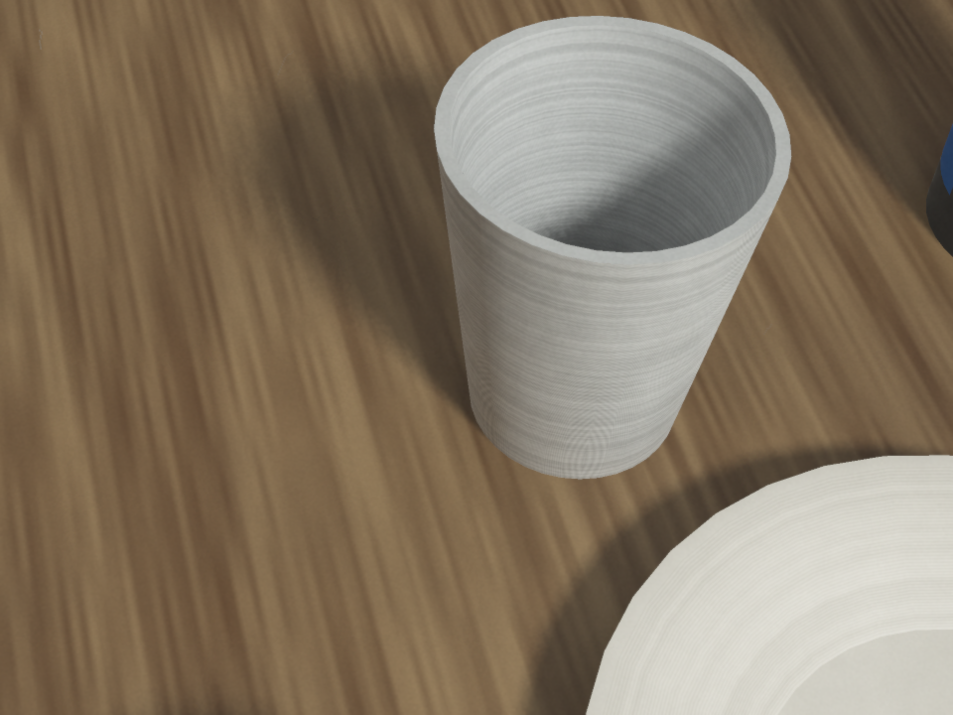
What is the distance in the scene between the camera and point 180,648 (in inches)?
13.56

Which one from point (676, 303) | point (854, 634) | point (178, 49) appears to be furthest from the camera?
point (178, 49)

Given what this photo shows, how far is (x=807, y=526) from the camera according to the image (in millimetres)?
353

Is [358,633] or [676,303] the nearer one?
[676,303]

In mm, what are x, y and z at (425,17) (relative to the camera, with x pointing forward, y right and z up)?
(477, -15, 100)

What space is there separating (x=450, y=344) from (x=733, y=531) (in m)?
0.09

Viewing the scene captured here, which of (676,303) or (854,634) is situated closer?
(676,303)

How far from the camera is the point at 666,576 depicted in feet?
1.11

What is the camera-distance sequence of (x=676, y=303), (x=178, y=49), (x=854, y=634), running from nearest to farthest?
(x=676, y=303), (x=854, y=634), (x=178, y=49)

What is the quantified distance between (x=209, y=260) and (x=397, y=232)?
0.05 meters

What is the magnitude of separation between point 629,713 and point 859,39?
0.796 feet

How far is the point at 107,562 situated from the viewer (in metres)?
0.36

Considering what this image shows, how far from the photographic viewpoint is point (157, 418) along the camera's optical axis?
38.2 cm

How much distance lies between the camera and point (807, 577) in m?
0.35

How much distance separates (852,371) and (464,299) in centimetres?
11.1

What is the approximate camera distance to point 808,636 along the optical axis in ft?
1.13

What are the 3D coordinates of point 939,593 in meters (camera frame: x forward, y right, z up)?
(0.353, 0.101, -0.051)

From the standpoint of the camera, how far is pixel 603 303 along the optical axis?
31.5 centimetres

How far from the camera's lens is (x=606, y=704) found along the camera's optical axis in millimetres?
321

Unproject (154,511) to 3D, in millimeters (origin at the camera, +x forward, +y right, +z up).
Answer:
(366, -72, -35)

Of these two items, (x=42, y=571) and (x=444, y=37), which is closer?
(x=42, y=571)

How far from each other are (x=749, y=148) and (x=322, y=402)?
0.12 m

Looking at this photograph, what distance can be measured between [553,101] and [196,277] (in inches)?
4.26
